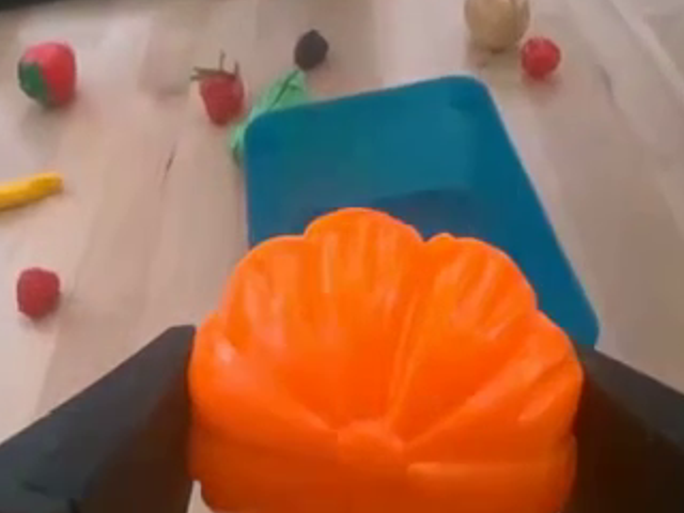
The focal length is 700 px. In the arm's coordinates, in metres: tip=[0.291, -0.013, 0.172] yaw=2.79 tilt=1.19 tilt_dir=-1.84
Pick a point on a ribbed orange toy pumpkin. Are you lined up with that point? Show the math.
Ribbed orange toy pumpkin: pixel (383, 402)
Where the gripper would land, going straight down: (366, 384)
Error right in the image ≈ 0.003 m
Error up in the image ≈ -0.018 m
Image right, in the arm's axes = (cos(yaw), sin(yaw)) = (cos(2.79), sin(2.79)) = (-0.939, 0.344)
Image up, in the arm's axes = (-sin(yaw), cos(yaw)) = (-0.344, -0.939)
Move = error right × image right + error up × image up = 0.003 × (-0.939, 0.344) + (-0.018) × (-0.344, -0.939) = (0.003, 0.018) m
Goal = tip + move = (0.291, -0.013) + (0.003, 0.018) = (0.294, 0.005) m
Length of the move = √(0.003² + 0.018²) = 0.018 m
Lined up (within 0.02 m)? 0.018 < 0.02, so yes
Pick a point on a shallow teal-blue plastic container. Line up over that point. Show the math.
Shallow teal-blue plastic container: pixel (394, 169)
Where the gripper would land, going straight down: (366, 384)
Error right in the image ≈ 0.017 m
Error up in the image ≈ 0.263 m
Image right, in the arm's axes = (cos(yaw), sin(yaw)) = (cos(2.79), sin(2.79)) = (-0.939, 0.344)
Image up, in the arm's axes = (-sin(yaw), cos(yaw)) = (-0.344, -0.939)
Move = error right × image right + error up × image up = 0.017 × (-0.939, 0.344) + 0.263 × (-0.344, -0.939) = (-0.106, -0.241) m
Goal = tip + move = (0.291, -0.013) + (-0.106, -0.241) = (0.185, -0.254) m
Length of the move = √((-0.106)² + (-0.241)²) = 0.263 m
Lined up before the move (within 0.02 m)? 0.263 ≥ 0.02, so no
